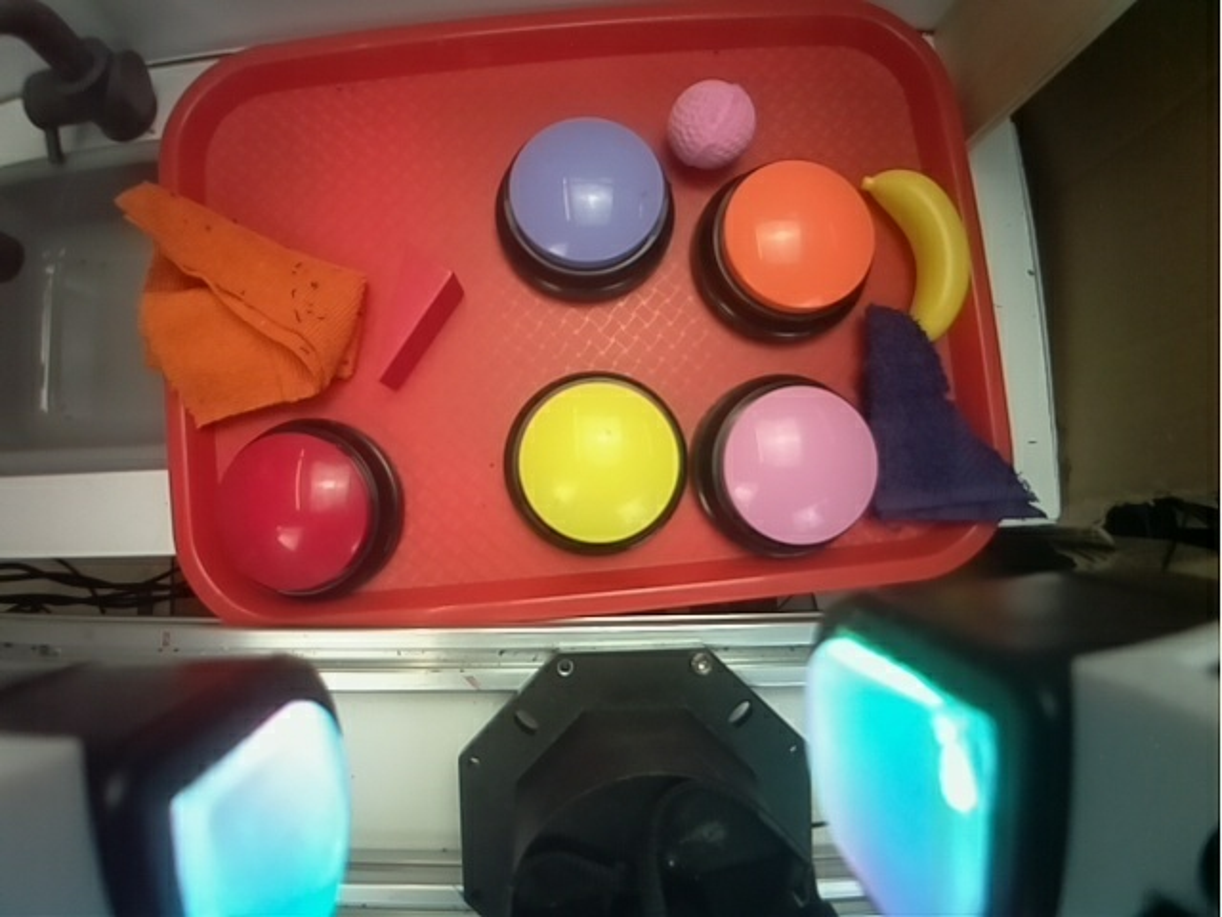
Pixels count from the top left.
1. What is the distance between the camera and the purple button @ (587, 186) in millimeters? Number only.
277
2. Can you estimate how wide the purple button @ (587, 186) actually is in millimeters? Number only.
70
